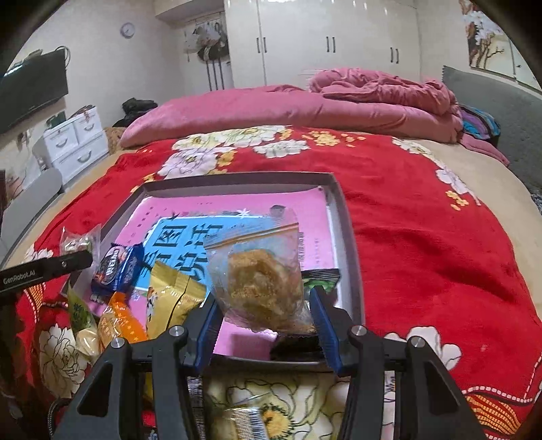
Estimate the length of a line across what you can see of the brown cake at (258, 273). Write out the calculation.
Actual size ≈ 4.5 cm
Edge pixels: (211, 280), (300, 268)
Size in the image = √((300 − 211)² + (280 − 268)²) = 90 px
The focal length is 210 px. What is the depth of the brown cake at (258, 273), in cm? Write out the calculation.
Distance = focal length × actual size ÷ size in the image = 210 × 4.5 ÷ 90 = 10.5 cm
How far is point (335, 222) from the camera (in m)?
0.221
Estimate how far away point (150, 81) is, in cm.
176.0
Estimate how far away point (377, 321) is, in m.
0.140
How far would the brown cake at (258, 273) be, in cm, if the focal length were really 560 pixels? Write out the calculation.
Distance = focal length × actual size ÷ size in the image = 560 × 4.5 ÷ 90 = 28.0 cm
